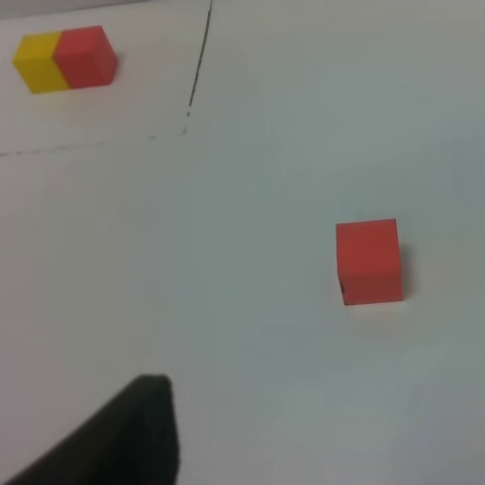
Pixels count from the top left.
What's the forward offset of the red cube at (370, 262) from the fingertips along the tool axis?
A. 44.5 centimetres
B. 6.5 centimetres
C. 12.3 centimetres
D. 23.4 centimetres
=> D
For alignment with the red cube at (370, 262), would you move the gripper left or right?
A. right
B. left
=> A
